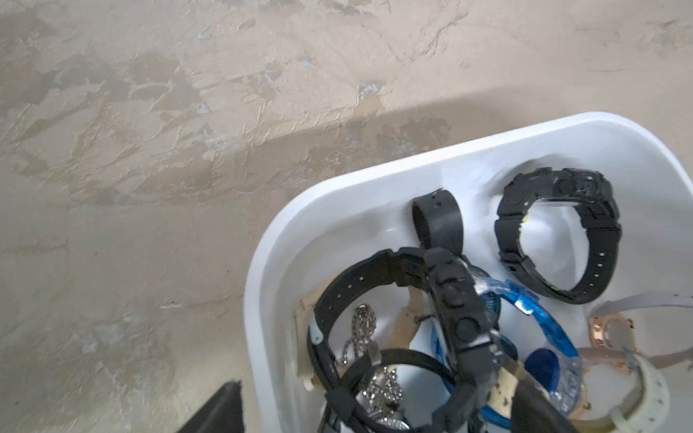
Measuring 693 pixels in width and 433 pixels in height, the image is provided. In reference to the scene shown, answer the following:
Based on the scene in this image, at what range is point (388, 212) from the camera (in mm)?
199

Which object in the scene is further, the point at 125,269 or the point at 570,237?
the point at 570,237

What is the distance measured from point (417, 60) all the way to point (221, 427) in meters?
0.249

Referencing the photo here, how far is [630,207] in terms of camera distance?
0.680 ft

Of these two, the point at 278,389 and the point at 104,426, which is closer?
the point at 278,389

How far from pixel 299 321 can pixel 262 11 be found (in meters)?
0.211

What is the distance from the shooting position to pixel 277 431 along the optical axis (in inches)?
4.75

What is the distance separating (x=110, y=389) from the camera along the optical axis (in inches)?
6.98

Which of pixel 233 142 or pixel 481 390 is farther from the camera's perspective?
pixel 233 142

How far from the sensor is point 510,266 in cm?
20.3

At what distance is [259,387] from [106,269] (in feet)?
0.393

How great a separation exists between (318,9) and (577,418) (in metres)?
0.294

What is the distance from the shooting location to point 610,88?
27.4 cm

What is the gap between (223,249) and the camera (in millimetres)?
201

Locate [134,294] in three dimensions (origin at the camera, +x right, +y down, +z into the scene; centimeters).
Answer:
(-10.8, 3.7, 19.0)

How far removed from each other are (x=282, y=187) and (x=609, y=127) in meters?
0.197

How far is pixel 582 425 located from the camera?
15.5 centimetres

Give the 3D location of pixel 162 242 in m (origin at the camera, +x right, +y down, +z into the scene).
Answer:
(-0.100, 0.013, 0.199)

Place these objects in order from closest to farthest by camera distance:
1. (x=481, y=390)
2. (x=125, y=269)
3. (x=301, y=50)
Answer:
(x=481, y=390), (x=125, y=269), (x=301, y=50)

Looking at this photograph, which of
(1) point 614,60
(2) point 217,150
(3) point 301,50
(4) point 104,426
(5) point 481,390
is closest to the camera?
(5) point 481,390

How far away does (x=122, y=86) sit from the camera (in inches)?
8.77

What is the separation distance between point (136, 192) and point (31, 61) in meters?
0.105

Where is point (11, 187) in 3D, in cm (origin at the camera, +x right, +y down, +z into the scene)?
(-17.6, -1.5, 19.9)
